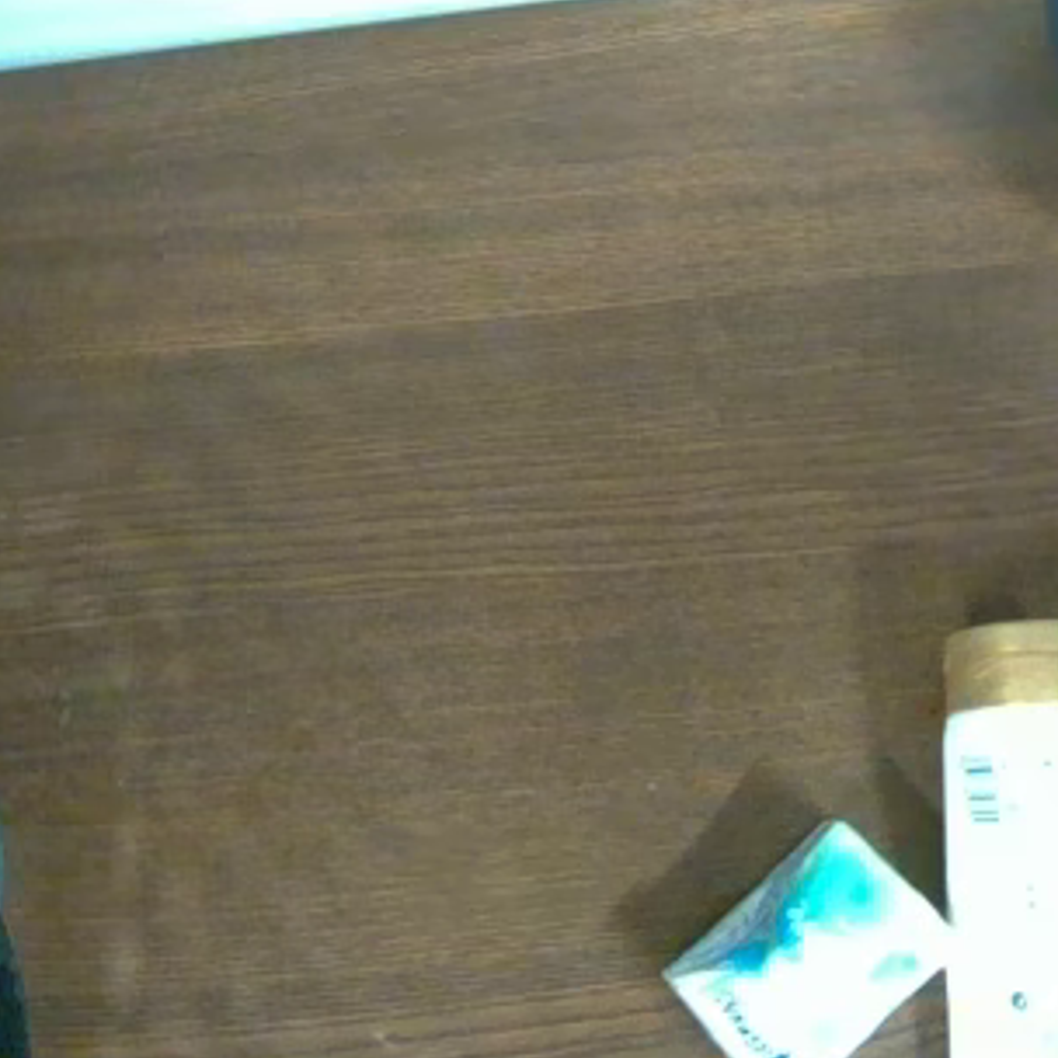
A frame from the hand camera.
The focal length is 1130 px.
Planning a pinch grasp on the small green tissue packet: how wide is it, in centimeters?
=> 7 cm.
Straight-line distance, the small green tissue packet located at <826, 948> to the tan cap located at <1017, 662>, in centimeters?
=> 11 cm.
